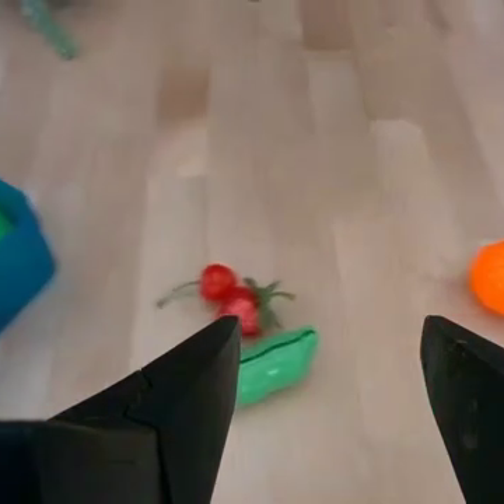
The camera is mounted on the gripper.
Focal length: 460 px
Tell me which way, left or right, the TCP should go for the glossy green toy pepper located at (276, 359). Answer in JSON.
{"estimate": "left"}

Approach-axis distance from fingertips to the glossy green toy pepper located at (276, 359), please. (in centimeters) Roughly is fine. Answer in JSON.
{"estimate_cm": 12}

